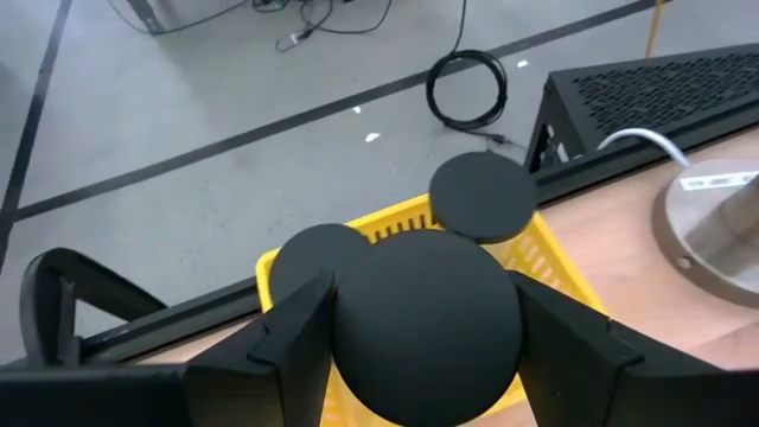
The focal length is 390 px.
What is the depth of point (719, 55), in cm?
72.9
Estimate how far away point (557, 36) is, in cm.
175.8
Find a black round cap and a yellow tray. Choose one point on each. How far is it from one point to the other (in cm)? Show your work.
Black round cap: at (428, 326), depth ≈ 8.5 cm
Yellow tray: at (530, 254), depth ≈ 21.3 cm
Gap in the image plane ≈ 7.2 cm
Depth gap = 21.3 − 8.5 = 12.8 cm
Straight-line distance = √(gap in the image plane² + depth gap²) = √(7.2² + 12.8²) = 14.7 cm
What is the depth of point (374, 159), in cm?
149.5
